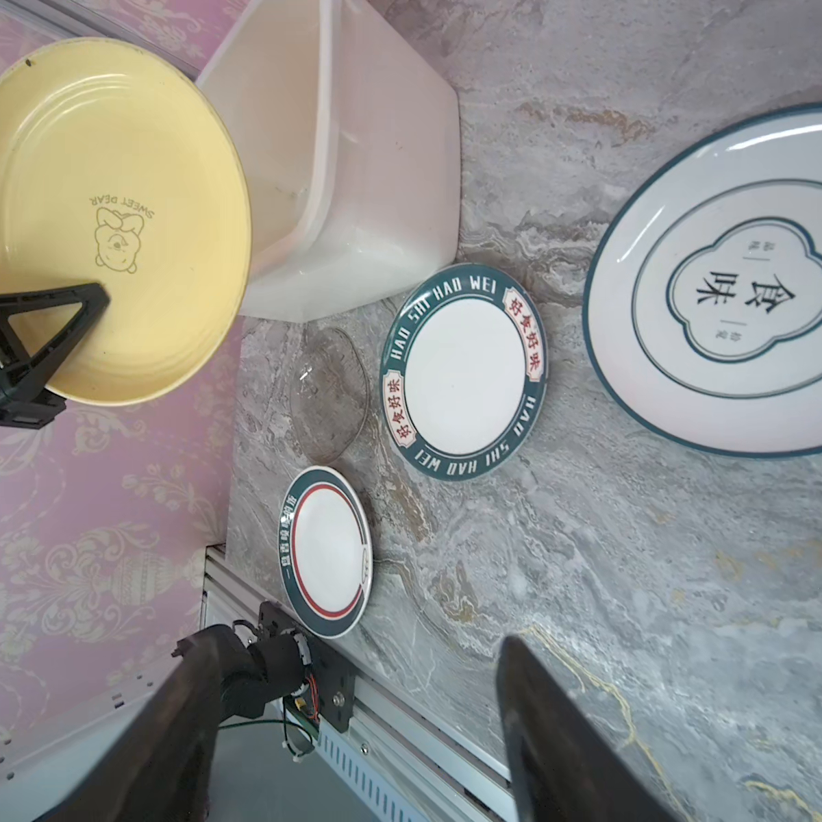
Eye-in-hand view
The plastic bin near x=335, y=107 — how far ahead of the fingertips along the approach axis? 0.29 m
how far is the plastic bin near x=335, y=107 off the gripper centerline, left or right? 0.01 m to the left
